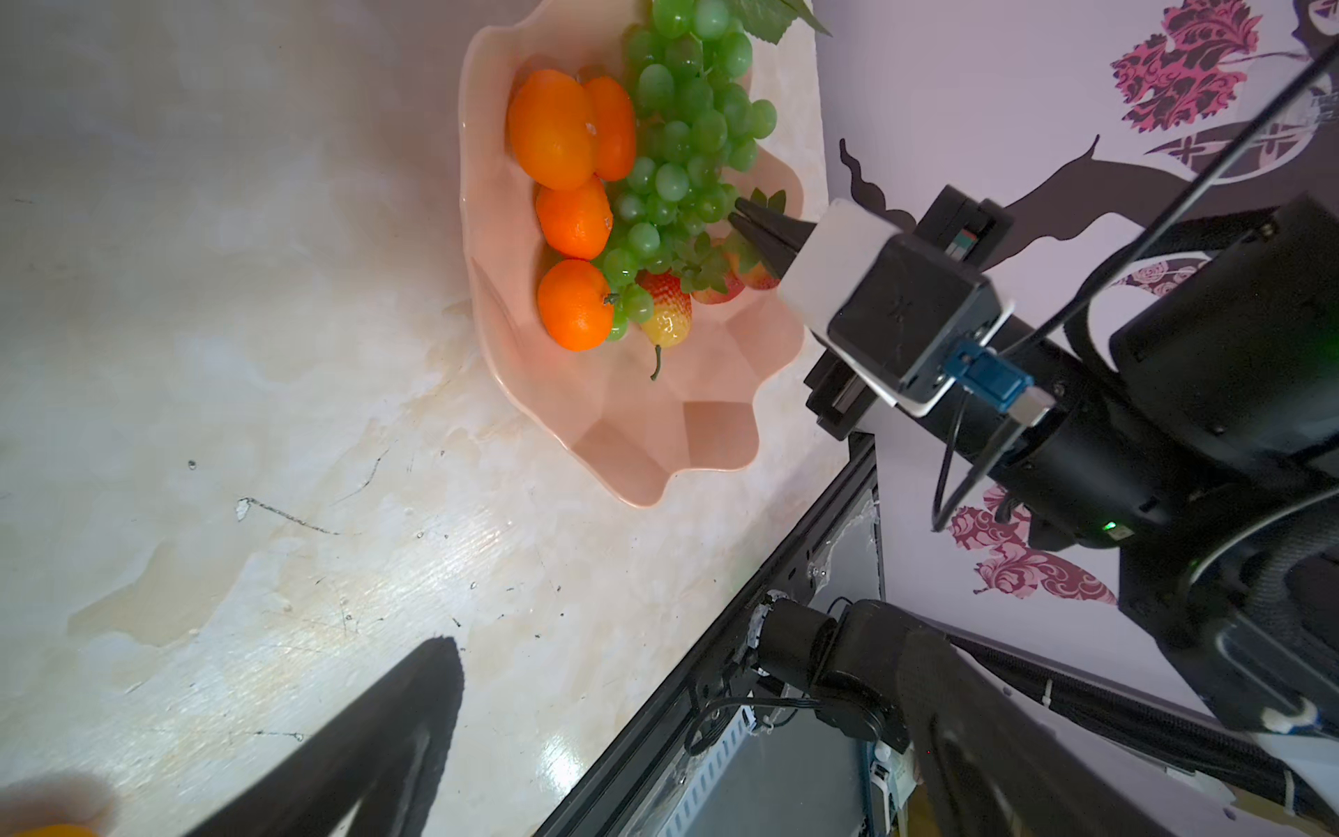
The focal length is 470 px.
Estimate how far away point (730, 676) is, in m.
0.402
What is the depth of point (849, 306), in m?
0.125
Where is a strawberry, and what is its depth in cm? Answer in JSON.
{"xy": [667, 326], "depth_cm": 28.2}
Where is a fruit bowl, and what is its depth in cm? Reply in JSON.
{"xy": [644, 428], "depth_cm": 27.5}
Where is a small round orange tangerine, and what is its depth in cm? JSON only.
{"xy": [616, 120], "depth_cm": 22.3}
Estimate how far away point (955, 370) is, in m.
0.122
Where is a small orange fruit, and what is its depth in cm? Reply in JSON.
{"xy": [551, 114], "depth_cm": 18.9}
